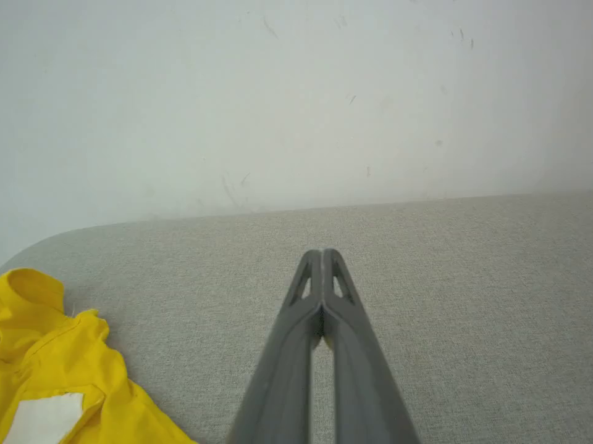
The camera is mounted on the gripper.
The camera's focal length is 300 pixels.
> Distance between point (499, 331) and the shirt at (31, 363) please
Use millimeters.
381 mm.
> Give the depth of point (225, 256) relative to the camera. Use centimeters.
36.9 cm.
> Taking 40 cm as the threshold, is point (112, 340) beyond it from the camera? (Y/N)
N.
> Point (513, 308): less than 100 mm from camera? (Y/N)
N.
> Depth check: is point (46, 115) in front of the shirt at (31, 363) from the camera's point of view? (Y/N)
N.
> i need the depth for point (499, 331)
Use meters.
0.231 m.
